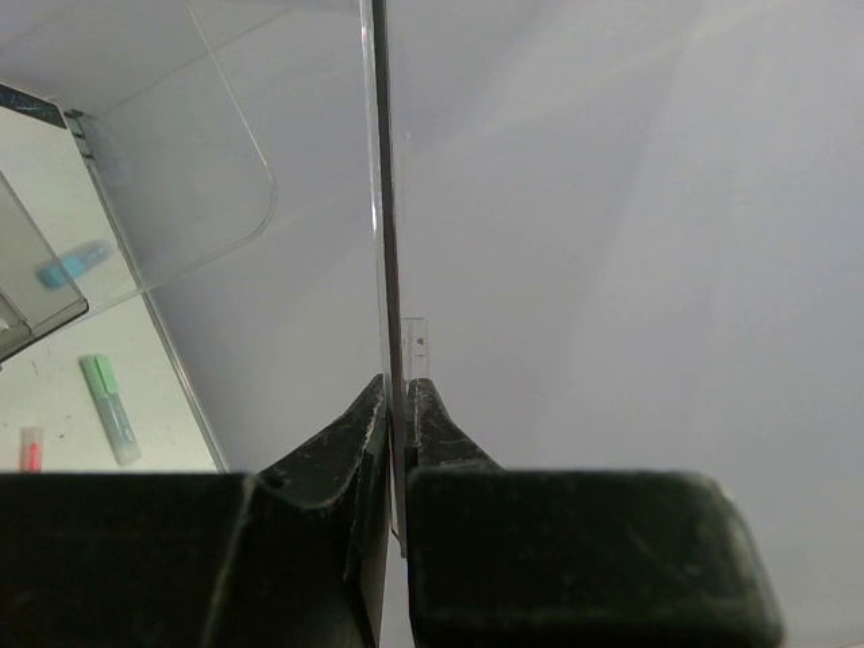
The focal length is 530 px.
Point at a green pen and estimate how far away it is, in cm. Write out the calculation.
Position in the image: (97, 370)
Edge pixels: (92, 355), (131, 462)
Apparent size = √((131 - 92)² + (462 - 355)²) = 114 px
Actual size ≈ 11.9 cm
Depth = focal length · actual size / apparent size = 530 · 11.9 / 114 = 55.3 cm
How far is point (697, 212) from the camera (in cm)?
63.3
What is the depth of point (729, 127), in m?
0.619
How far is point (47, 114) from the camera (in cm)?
63.8
